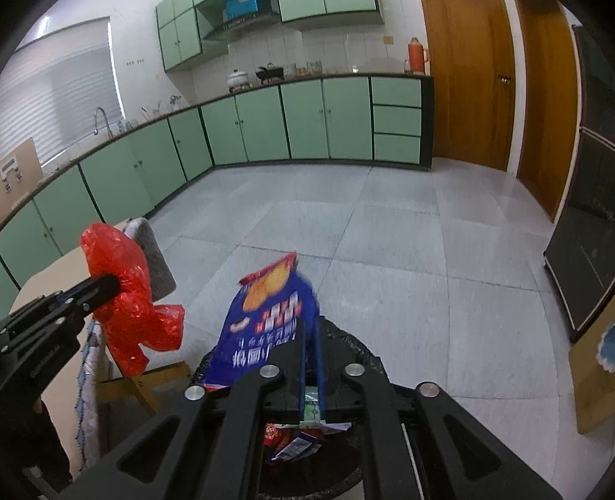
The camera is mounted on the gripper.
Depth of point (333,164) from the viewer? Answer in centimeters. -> Around 196.4 cm.
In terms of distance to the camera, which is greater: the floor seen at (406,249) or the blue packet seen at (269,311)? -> The floor.
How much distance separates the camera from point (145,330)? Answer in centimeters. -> Around 14.5 cm.
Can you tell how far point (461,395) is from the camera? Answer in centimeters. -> Around 49.1 cm.
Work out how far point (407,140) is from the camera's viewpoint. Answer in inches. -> Around 63.0 in.
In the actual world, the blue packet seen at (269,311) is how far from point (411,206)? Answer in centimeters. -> Around 133.1 cm.
